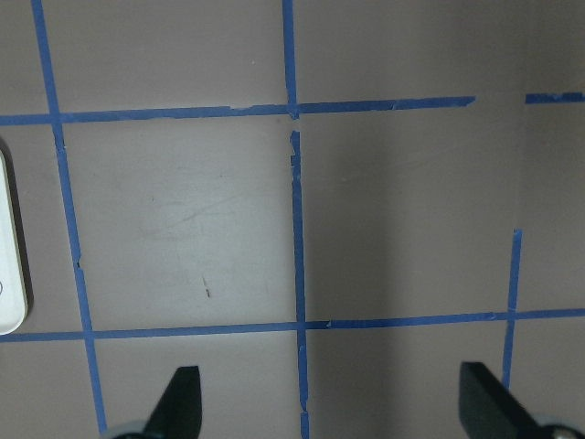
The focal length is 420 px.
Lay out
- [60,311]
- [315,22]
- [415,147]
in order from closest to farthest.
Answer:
[315,22]
[415,147]
[60,311]

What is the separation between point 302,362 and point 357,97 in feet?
0.990

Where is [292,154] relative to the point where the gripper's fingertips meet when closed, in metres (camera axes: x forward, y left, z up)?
(0.277, 0.016, 0.127)

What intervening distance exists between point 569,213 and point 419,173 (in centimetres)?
17.2

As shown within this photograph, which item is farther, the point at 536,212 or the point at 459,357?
the point at 459,357

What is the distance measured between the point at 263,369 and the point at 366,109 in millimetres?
313

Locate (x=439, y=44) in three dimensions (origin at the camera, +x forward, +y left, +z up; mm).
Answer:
(415, -141, 173)

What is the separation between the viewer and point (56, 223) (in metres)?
0.450

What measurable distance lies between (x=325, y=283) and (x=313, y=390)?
0.135 m

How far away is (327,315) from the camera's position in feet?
1.574

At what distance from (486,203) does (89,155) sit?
41.9 cm

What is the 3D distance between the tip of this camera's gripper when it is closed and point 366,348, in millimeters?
350

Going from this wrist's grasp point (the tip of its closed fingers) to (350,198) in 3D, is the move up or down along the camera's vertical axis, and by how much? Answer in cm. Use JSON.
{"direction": "up", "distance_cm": 8.1}

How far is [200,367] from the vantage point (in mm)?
492

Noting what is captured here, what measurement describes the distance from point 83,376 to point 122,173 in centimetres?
24.6

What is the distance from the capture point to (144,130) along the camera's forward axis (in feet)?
1.407

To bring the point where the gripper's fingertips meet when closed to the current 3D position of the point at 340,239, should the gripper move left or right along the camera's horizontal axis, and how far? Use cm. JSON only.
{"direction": "right", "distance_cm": 3.7}

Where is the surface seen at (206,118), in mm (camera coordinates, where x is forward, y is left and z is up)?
(427, 90, 103)

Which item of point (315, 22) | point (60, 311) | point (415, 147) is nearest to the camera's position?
point (315, 22)

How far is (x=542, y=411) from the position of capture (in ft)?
1.690

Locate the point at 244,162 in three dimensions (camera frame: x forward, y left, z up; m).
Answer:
(0.438, 0.052, 0.061)

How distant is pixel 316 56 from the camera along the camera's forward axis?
416mm

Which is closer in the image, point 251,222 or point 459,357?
point 251,222

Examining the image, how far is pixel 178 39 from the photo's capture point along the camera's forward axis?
1.344ft

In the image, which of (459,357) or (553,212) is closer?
(553,212)

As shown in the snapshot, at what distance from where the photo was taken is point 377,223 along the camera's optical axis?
1.497 feet

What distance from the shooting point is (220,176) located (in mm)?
441
